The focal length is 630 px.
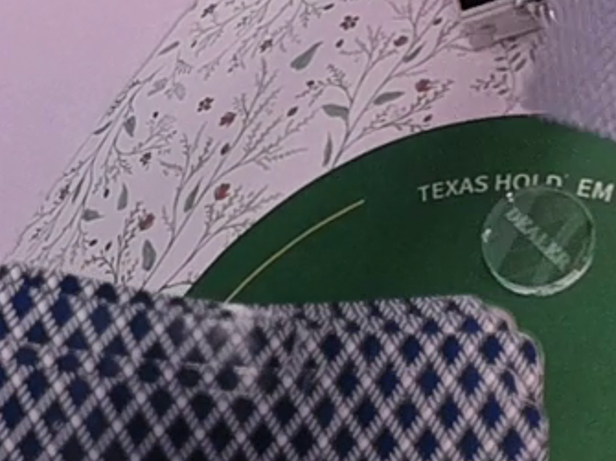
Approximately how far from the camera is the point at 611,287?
0.283 meters

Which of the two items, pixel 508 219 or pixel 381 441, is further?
pixel 508 219

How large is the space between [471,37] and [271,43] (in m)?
0.194

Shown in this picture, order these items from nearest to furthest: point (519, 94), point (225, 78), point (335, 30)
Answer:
1. point (519, 94)
2. point (335, 30)
3. point (225, 78)

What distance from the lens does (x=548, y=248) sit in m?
0.306

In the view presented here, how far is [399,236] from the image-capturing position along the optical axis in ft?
1.183

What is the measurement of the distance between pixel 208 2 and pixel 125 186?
0.230m

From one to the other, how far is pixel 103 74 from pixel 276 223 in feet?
1.006

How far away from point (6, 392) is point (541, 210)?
0.306 metres

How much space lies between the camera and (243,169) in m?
0.461

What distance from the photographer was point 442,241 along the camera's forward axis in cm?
34.4

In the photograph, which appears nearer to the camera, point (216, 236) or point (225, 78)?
point (216, 236)

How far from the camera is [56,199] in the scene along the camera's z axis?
22.97 inches

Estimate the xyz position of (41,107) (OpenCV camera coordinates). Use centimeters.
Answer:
(-25.8, -12.5, 56.9)

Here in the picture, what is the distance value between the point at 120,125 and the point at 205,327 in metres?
0.567

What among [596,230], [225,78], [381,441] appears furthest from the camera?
[225,78]

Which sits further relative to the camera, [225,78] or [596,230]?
[225,78]

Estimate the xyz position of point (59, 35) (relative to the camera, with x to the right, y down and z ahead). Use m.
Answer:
(-0.236, -0.194, 0.558)

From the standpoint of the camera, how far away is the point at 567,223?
0.308m

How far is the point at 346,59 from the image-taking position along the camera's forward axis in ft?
1.526

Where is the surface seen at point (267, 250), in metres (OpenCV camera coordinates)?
(-0.026, 0.013, 0.405)

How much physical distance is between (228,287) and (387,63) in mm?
195

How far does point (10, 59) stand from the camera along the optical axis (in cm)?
53.0
